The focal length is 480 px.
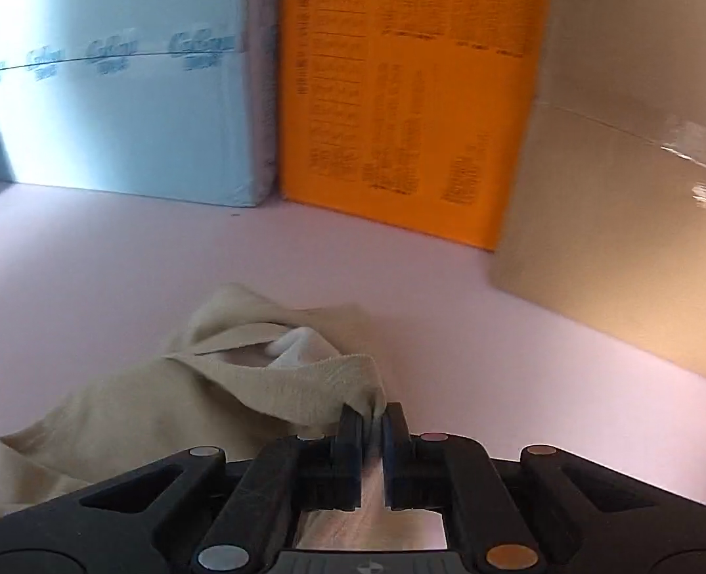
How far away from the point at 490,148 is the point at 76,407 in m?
0.30

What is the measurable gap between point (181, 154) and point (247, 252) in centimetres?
12.5

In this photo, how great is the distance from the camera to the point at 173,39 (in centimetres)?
32.8

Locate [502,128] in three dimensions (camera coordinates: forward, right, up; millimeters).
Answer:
(320, 103, 111)

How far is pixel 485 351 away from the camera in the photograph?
279 millimetres

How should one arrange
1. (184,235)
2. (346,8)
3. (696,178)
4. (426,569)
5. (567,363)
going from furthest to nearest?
(184,235)
(346,8)
(567,363)
(696,178)
(426,569)

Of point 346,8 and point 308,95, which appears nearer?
point 346,8

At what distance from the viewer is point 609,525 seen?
0.06m

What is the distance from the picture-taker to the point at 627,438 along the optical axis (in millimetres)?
228

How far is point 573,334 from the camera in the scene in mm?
292

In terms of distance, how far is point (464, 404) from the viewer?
0.25 m

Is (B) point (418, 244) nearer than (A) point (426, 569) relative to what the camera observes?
No

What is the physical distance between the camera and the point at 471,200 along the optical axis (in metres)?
0.36

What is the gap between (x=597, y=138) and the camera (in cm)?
24.3

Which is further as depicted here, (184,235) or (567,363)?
(184,235)

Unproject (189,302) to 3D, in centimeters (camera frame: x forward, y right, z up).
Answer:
(30.0, -10.3, -0.9)

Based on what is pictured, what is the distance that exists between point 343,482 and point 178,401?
122 mm

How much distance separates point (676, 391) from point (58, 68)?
1.804 ft

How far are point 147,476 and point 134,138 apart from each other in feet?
1.29

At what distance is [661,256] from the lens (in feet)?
0.84

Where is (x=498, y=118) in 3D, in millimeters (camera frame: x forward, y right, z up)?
(317, 100, 117)

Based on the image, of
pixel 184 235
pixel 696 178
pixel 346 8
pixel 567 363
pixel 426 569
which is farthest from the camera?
pixel 184 235

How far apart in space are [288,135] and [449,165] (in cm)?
13.4
